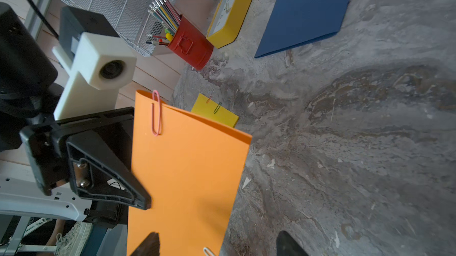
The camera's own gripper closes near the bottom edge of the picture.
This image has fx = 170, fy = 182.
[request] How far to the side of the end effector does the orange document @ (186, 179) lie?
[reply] left: 1 inch
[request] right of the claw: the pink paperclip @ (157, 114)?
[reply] no
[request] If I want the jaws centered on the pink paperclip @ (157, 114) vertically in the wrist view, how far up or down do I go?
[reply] up: 2 inches
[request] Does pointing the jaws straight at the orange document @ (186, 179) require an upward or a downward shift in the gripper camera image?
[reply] up
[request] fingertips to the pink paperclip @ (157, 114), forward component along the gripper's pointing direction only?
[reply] approx. 2 inches
